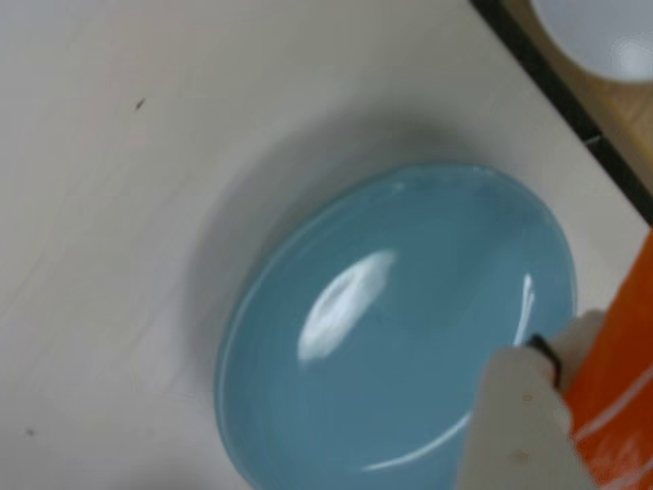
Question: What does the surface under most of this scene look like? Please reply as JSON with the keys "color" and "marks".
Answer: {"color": "off-white", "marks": "a few small dark specks"}

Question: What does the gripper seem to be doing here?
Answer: Handling a dish

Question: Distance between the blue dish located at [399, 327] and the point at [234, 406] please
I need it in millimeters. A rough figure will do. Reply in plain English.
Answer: distance from the blue dish located at [399, 327] to the point at [234, 406] is roughly 72mm

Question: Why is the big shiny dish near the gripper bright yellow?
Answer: The dish is actually blue, not yellow.

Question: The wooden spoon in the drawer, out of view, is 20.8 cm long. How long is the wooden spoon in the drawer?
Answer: The wooden spoon in the drawer is 20.8 cm long.

